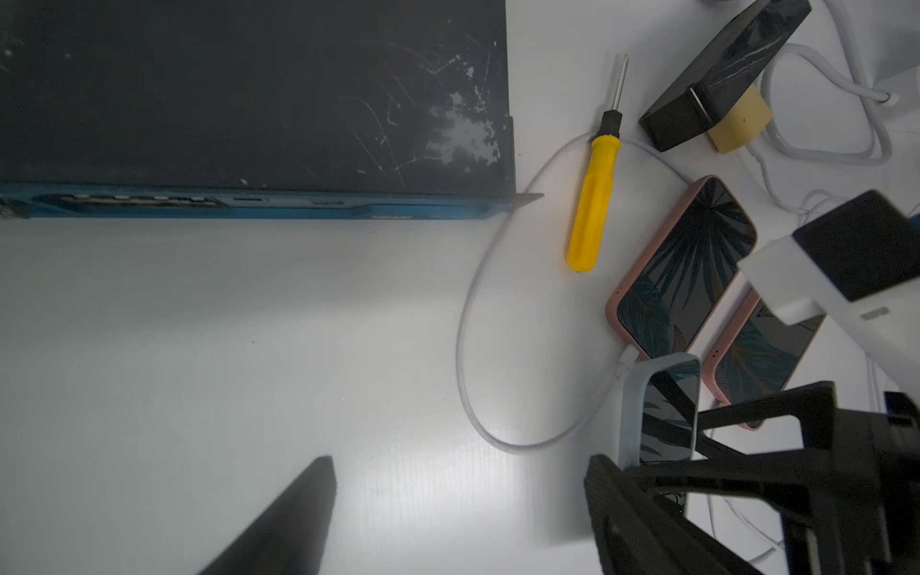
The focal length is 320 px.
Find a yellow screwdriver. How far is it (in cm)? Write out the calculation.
Location: (605, 146)
Endpoints: (578, 271), (626, 55)
Size in pixels = √((626 - 578)² + (271 - 55)²) = 221 px
Real size ≈ 16.2 cm
Depth = focal length · real size / size in pixels = 320 · 16.2 / 221 = 23.5 cm
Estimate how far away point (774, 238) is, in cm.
29.9
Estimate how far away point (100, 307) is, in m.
0.158
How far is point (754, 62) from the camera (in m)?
0.229
